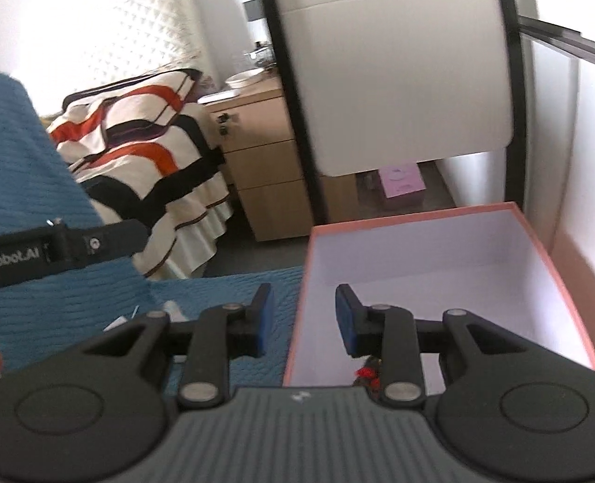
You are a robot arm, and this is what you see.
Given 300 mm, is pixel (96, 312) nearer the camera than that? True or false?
false

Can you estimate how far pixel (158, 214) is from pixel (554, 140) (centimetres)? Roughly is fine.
It comes to 81 cm.

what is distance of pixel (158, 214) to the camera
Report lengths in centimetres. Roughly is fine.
80 cm or so.

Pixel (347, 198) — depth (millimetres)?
1124 mm from the camera.

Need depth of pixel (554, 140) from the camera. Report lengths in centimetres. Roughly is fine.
I'd estimate 33 cm.

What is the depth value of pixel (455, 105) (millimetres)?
I'd estimate 385 mm.

